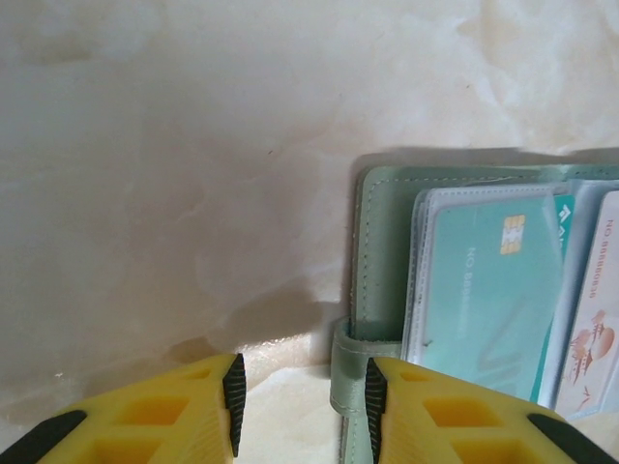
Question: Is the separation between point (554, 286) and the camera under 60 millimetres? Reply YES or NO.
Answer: NO

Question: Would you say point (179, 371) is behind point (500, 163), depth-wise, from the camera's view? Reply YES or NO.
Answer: NO

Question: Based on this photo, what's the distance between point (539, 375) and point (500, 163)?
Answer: approx. 73 millimetres

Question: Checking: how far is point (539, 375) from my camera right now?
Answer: approx. 128 millimetres

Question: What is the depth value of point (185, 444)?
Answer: approx. 55 millimetres

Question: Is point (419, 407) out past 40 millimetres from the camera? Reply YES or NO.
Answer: YES

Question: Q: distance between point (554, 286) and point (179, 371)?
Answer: approx. 113 millimetres

